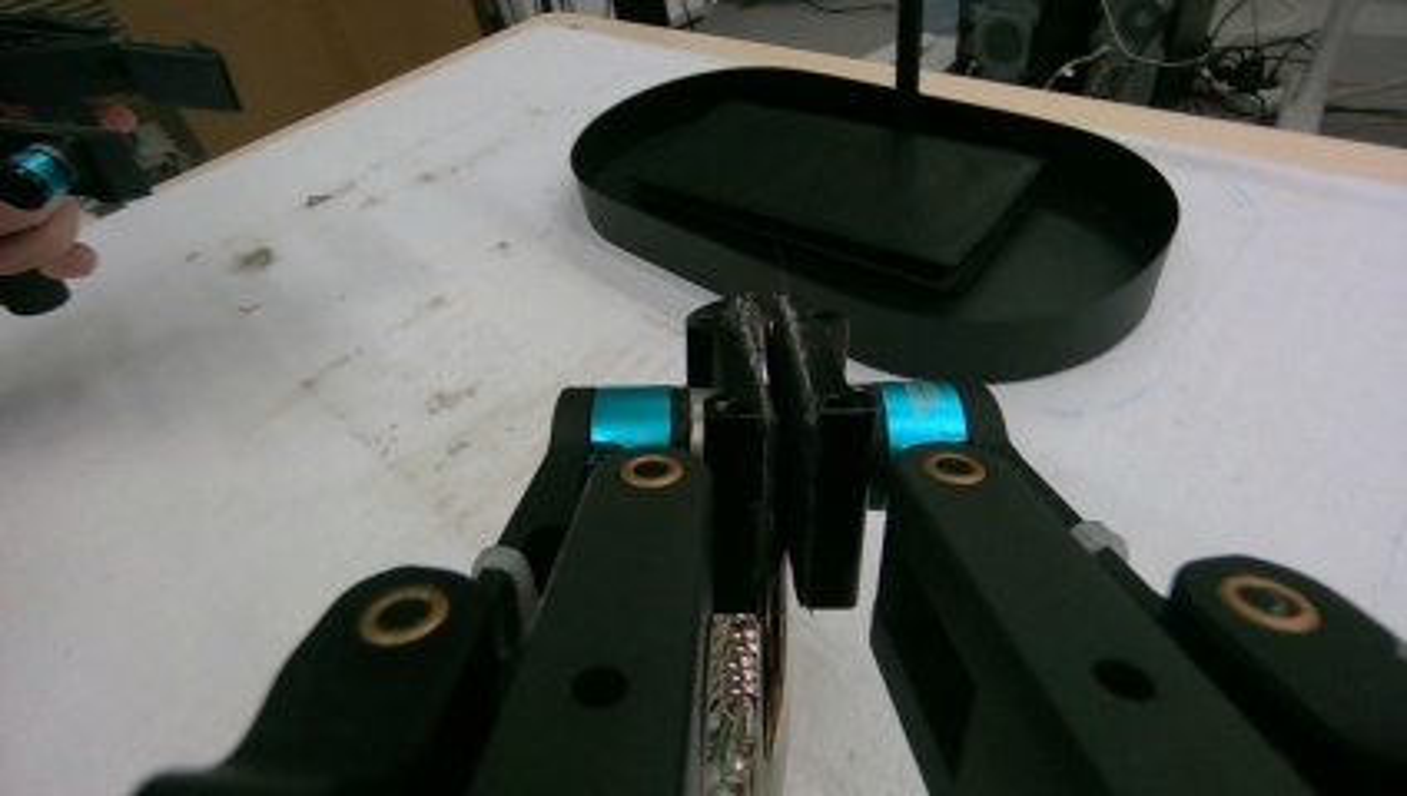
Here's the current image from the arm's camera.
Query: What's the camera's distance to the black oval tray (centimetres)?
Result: 37.1 centimeters.
